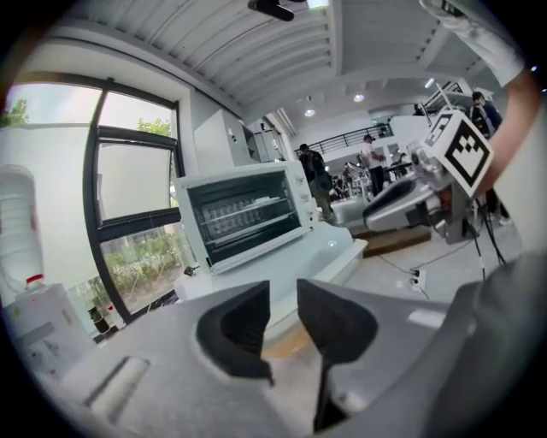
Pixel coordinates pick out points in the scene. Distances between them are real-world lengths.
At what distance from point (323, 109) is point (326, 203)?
6.80 metres

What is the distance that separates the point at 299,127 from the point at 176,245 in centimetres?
799.5

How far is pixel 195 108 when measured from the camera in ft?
3.50

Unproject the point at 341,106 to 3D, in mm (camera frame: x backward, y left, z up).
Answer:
(-5393, -3393, 6112)

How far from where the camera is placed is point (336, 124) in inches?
230.08

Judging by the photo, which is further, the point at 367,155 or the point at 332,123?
the point at 332,123

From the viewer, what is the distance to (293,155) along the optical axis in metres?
6.75

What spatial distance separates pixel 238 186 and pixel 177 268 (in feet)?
4.19

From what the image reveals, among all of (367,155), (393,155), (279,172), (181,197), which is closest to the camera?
(181,197)

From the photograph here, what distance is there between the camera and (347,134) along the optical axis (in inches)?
230.95

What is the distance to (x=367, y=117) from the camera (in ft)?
16.98

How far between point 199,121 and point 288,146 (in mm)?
5986

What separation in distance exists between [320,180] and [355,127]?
6259mm

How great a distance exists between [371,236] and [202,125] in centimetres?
231.9

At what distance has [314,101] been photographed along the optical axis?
4.75 m

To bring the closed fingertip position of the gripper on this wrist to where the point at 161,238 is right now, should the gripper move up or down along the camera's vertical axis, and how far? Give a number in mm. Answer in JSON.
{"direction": "down", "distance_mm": 138}

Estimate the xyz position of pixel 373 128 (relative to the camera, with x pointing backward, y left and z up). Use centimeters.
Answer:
(-527.9, -513.9, 484.7)

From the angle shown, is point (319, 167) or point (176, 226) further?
point (319, 167)

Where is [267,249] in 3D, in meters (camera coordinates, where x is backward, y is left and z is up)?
(-0.353, 0.033, -0.090)

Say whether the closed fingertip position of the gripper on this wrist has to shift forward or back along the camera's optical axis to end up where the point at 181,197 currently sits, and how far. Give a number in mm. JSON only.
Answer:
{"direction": "forward", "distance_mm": 157}

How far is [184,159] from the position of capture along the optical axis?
111.8 cm

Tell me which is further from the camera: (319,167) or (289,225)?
(319,167)

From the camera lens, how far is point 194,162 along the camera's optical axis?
1071 millimetres

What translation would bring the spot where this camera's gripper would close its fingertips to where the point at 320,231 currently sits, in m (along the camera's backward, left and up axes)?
(-0.328, -0.133, 0.004)

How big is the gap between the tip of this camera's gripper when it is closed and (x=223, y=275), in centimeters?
24.8

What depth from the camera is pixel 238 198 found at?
1.770ft

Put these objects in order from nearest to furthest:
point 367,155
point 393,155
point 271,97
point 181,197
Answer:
point 181,197 < point 271,97 < point 367,155 < point 393,155
